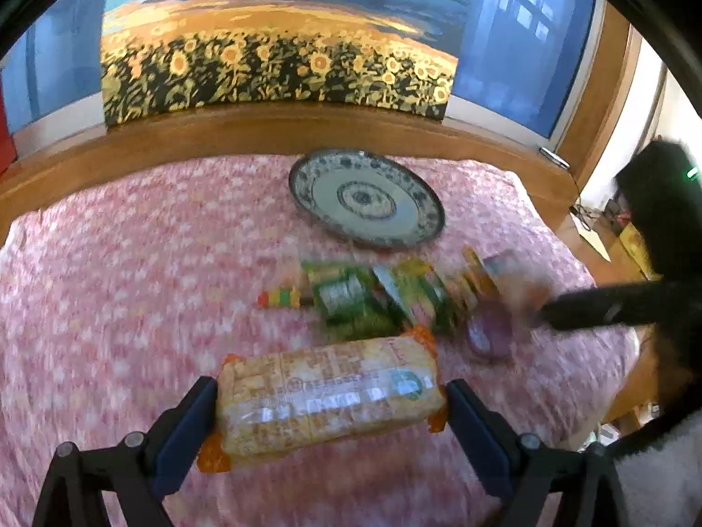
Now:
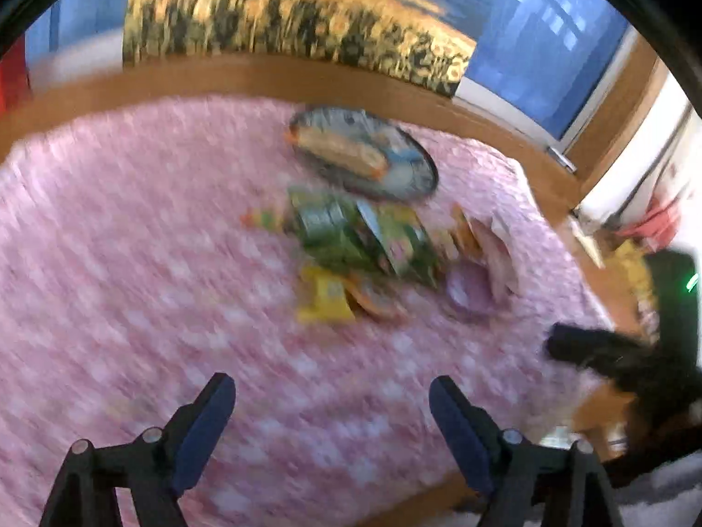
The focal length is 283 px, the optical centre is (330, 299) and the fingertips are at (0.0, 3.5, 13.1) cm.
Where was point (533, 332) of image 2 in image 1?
[555, 358]
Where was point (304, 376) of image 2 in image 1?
[345, 455]
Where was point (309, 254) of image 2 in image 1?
[332, 330]
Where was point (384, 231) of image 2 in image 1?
[403, 293]
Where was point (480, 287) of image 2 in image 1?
[500, 328]
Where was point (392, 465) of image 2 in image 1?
[436, 523]
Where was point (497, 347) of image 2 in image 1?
[521, 386]
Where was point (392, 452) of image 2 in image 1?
[435, 512]
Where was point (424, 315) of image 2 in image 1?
[449, 369]
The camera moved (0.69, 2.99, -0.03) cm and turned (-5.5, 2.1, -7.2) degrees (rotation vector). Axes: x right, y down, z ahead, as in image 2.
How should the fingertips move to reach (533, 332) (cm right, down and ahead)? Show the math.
Match in image 1: (555, 358)
Lens distortion: too large to triangulate
Depth ≈ 20.7 cm
Right of the camera ≈ 18.4 cm
Down from the camera ≈ 2.9 cm
From the fingertips = (right, down, depth) - fingertips = (18.4, 2.9, 20.7) - (0.0, 3.5, 13.1) = (18.4, -0.6, 7.6) cm
Between the fingers? no
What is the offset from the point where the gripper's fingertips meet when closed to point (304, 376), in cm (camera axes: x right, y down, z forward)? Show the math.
Match in image 1: (345, 455)
Lens distortion: too large to triangulate
Depth ≈ 14.5 cm
Right of the camera = (x - centre x) × depth / focal length = (304 - 330) × 14.5 / 283 = -1.3 cm
Down from the camera = (y - centre y) × depth / focal length = (376 - 299) × 14.5 / 283 = 3.9 cm
From the fingertips = (right, down, depth) - fingertips = (-1.3, 3.9, 14.5) - (0.0, 3.5, 13.1) = (-1.3, 0.4, 1.4) cm
Between the fingers? maybe
